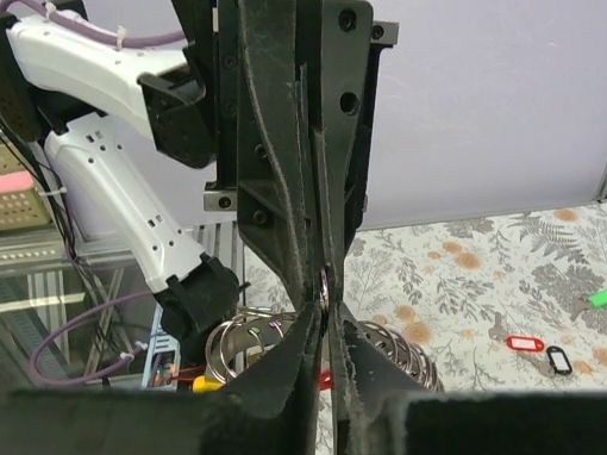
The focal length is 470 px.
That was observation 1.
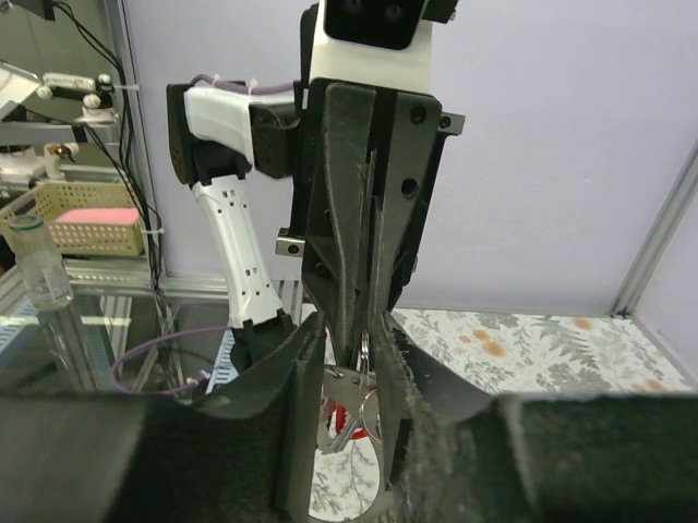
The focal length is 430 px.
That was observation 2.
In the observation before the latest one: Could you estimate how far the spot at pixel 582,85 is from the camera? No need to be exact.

Depth: 776 millimetres.

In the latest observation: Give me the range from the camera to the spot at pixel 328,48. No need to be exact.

Somewhere near 191 millimetres.

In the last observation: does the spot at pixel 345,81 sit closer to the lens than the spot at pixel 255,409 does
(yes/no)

no

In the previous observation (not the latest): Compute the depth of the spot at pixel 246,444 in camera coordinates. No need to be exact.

About 44 millimetres.

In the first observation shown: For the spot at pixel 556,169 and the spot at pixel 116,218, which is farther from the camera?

The spot at pixel 556,169, I'd say.

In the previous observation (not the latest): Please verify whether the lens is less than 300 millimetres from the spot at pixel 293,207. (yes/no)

yes

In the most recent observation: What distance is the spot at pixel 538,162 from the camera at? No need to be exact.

Depth: 790 millimetres.

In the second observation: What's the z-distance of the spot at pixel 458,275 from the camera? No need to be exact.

Estimated at 917 millimetres.

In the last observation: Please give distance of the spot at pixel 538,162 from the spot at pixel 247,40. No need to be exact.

About 550 millimetres, straight-line.

